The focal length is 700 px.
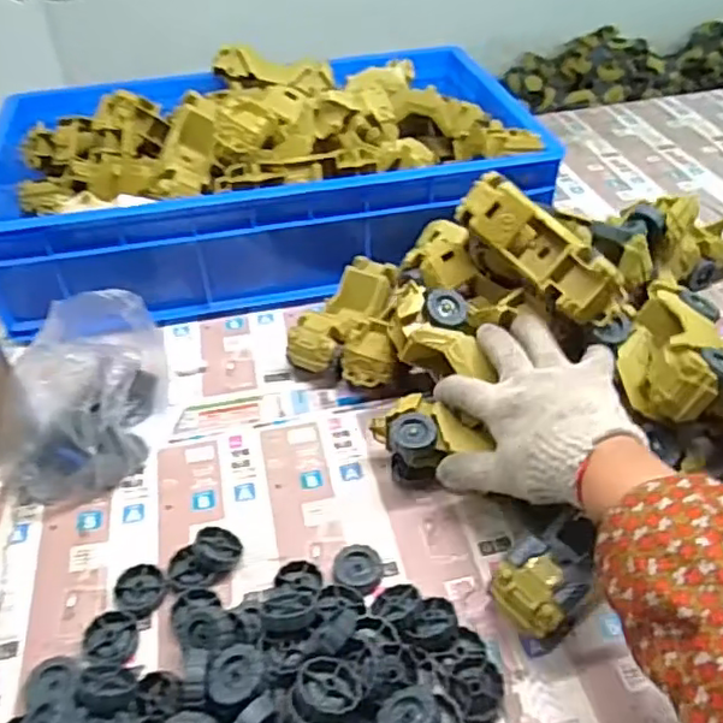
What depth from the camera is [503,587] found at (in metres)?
0.49

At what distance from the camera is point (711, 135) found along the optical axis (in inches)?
42.77

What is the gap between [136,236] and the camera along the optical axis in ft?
2.41

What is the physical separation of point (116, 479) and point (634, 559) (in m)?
0.43

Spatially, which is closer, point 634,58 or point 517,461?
point 517,461

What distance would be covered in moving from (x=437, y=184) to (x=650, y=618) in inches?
20.45

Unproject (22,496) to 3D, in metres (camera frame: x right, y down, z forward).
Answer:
(-0.295, 0.117, 0.613)

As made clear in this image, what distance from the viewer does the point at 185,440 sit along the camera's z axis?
0.67 meters

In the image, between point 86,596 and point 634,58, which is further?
point 634,58

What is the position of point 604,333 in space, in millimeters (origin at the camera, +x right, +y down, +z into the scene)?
(208, -24, 600)

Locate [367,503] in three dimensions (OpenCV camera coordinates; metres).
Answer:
(0.005, 0.122, 0.606)

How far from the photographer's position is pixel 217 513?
60.4cm

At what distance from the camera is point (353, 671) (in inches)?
17.52

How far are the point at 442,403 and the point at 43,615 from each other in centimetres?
35.4

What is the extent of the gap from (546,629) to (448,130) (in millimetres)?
656

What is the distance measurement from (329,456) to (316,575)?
13.2cm

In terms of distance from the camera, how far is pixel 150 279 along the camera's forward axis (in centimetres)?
85.2

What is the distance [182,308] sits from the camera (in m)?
0.81

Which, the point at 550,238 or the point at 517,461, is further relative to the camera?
the point at 550,238

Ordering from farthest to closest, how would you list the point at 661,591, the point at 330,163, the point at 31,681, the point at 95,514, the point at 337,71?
1. the point at 337,71
2. the point at 330,163
3. the point at 95,514
4. the point at 31,681
5. the point at 661,591

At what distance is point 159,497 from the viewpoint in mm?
618

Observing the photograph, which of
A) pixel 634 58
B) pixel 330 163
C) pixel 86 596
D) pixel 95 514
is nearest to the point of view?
pixel 86 596

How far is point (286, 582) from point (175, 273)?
45.3cm
